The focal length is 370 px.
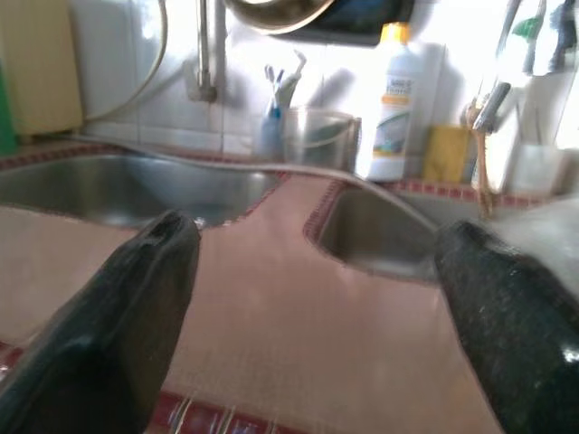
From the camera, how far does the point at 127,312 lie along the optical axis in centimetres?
6.0

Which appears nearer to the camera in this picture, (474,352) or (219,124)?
(474,352)

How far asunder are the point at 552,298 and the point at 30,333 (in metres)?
0.239

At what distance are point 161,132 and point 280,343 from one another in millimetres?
647

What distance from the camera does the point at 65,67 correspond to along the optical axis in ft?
2.295

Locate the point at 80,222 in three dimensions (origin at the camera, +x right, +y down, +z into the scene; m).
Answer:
(-0.199, 0.011, 0.349)

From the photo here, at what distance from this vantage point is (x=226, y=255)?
0.303 m

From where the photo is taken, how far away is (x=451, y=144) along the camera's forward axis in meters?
0.586

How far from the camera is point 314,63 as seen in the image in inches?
25.05

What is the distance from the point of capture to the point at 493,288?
0.074 m

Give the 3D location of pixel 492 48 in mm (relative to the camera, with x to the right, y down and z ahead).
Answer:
(316, -253, 560)

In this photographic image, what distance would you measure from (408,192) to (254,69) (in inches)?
13.87

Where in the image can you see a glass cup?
(318,137)

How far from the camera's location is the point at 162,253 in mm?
74

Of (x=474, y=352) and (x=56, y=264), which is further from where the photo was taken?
(x=56, y=264)

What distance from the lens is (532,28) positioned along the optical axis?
0.494 m

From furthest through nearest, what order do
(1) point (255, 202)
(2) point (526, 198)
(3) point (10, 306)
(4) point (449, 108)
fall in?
(4) point (449, 108) → (2) point (526, 198) → (1) point (255, 202) → (3) point (10, 306)

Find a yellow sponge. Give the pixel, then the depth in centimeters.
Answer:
(448,154), 59.2 centimeters

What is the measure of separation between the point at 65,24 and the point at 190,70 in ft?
0.938
